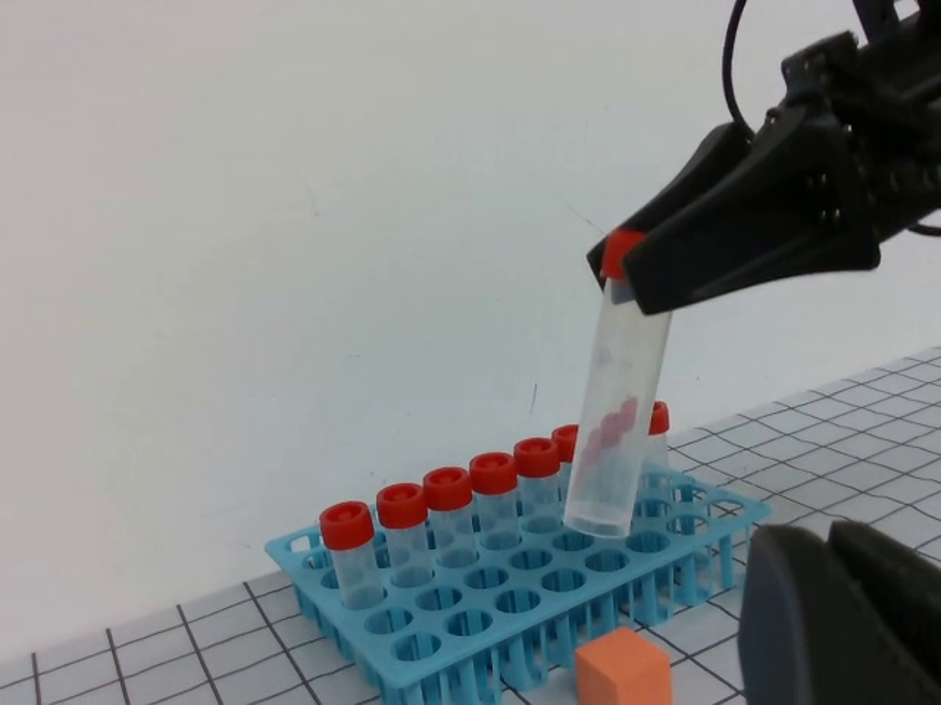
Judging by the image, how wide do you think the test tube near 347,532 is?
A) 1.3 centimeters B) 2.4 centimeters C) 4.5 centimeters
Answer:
B) 2.4 centimeters
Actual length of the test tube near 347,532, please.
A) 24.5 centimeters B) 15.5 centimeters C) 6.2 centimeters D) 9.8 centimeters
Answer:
C) 6.2 centimeters
